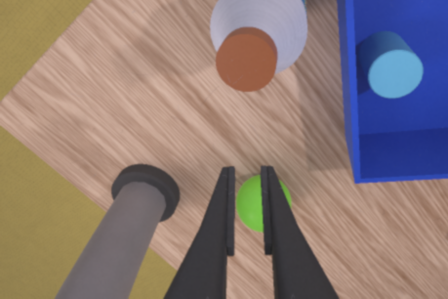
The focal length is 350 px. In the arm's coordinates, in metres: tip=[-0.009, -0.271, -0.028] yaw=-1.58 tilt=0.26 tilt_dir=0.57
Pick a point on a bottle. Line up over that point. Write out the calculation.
Bottle: pixel (265, 13)
Spot straight below the gripper: (266, 81)
Gap right in the picture ≈ -0.003 m
Gap up in the picture ≈ 0.027 m
Picture right, in the arm's axes = (cos(yaw), sin(yaw)) = (cos(-1.58), sin(-1.58)) = (-0.009, -1.000)
Picture up, in the arm's axes = (-sin(yaw), cos(yaw)) = (1.000, -0.009)
Move = gap right · picture right + gap up · picture up = -0.003 · (-0.009, -1.000) + 0.027 · (1.000, -0.009) = (0.027, 0.003) m
New position = tip + move = (-0.009, -0.271) + (0.027, 0.003) = (0.018, -0.268) m
Distance to move = √(0.027² + 0.003²) = 0.027 m
Lined up before moving (within 0.02 m)? 0.027 ≥ 0.02, so no
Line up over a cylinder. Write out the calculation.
Cylinder: pixel (389, 64)
Spot straight below the gripper: (266, 81)
Gap right in the picture ≈ 0.092 m
Gap up in the picture ≈ -0.037 m (as if seen from straight overhead; perspective puts the point's pixel above the landing spot)
Picture right, in the arm's axes = (cos(yaw), sin(yaw)) = (cos(-1.58), sin(-1.58)) = (-0.009, -1.000)
Picture up, in the arm's axes = (-sin(yaw), cos(yaw)) = (1.000, -0.009)
Move = gap right · picture right + gap up · picture up = 0.092 · (-0.009, -1.000) + (-0.037) · (1.000, -0.009) = (-0.038, -0.092) m
New position = tip + move = (-0.009, -0.271) + (-0.038, -0.092) = (-0.047, -0.363) m
Distance to move = √((-0.038)² + (-0.092)²) = 0.100 m
Lined up before moving (within 0.02 m)? 0.100 ≥ 0.02, so no
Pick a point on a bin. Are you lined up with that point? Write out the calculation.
Bin: pixel (447, 49)
Spot straight below the gripper: (266, 81)
Gap right in the picture ≈ 0.158 m
Gap up in the picture ≈ -0.041 m (as if seen from straight overhead; perspective puts the point's pixel above the landing spot)
Picture right, in the arm's axes = (cos(yaw), sin(yaw)) = (cos(-1.58), sin(-1.58)) = (-0.009, -1.000)
Picture up, in the arm's axes = (-sin(yaw), cos(yaw)) = (1.000, -0.009)
Move = gap right · picture right + gap up · picture up = 0.158 · (-0.009, -1.000) + (-0.041) · (1.000, -0.009) = (-0.042, -0.158) m
New position = tip + move = (-0.009, -0.271) + (-0.042, -0.158) = (-0.051, -0.429) m
Distance to move = √((-0.042)² + (-0.158)²) = 0.163 m
Lined up (within 0.02 m)? 0.163 ≥ 0.02, so no
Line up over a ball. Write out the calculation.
Ball: pixel (253, 202)
Spot straight below the gripper: (266, 81)
Gap right in the picture ≈ -0.025 m
Gap up in the picture ≈ -0.205 m
Picture right, in the arm's axes = (cos(yaw), sin(yaw)) = (cos(-1.58), sin(-1.58)) = (-0.009, -1.000)
Picture up, in the arm's axes = (-sin(yaw), cos(yaw)) = (1.000, -0.009)
Move = gap right · picture right + gap up · picture up = -0.025 · (-0.009, -1.000) + (-0.205) · (1.000, -0.009) = (-0.205, 0.027) m
New position = tip + move = (-0.009, -0.271) + (-0.205, 0.027) = (-0.214, -0.244) m
Distance to move = √((-0.205)² + 0.027²) = 0.207 m
Lined up before moving (within 0.02 m)? 0.207 ≥ 0.02, so no
